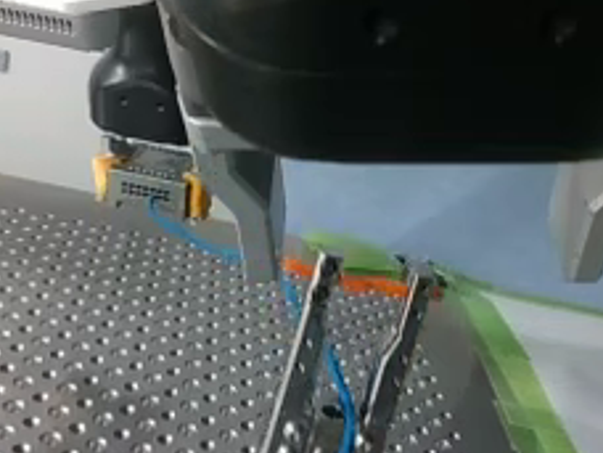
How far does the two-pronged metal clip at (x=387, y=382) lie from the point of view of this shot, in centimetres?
approx. 20.4 cm
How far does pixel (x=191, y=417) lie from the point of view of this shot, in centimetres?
approx. 40.9 cm
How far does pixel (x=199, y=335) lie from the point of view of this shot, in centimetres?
approx. 48.7 cm
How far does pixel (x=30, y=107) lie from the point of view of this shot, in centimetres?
approx. 110.6 cm
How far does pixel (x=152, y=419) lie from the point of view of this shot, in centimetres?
approx. 40.0 cm
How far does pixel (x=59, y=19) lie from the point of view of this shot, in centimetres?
approx. 32.4 cm
